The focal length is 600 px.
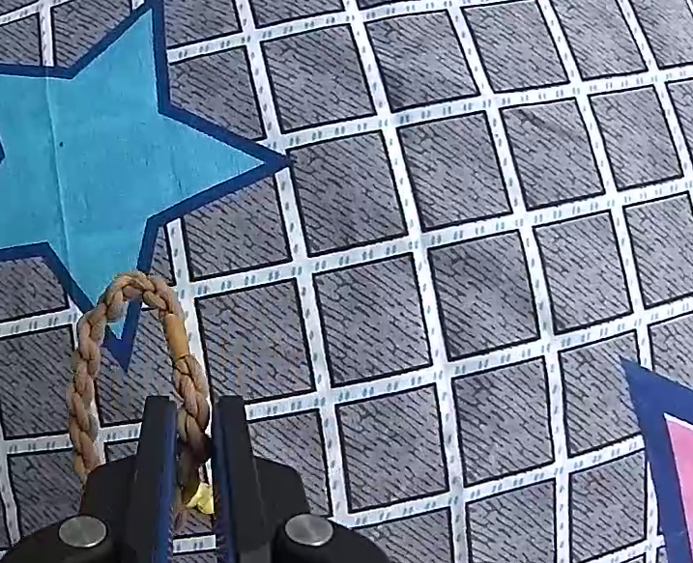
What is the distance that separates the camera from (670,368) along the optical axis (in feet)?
0.666

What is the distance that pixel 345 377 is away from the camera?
0.646 ft

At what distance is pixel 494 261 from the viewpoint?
0.203 meters

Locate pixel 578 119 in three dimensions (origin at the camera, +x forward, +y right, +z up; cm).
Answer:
(21.1, 9.2, 5.9)

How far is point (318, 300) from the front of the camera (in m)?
0.200

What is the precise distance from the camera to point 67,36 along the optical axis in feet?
0.672

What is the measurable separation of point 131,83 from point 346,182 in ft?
0.291

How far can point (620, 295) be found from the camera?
0.673 ft

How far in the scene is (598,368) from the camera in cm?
20.2

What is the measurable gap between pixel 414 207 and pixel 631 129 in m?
0.098

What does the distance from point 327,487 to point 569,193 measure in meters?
0.134

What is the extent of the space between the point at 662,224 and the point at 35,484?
0.834ft

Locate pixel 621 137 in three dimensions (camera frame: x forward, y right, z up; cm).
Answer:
(21.2, 11.1, 5.3)

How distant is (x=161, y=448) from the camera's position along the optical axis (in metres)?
0.096
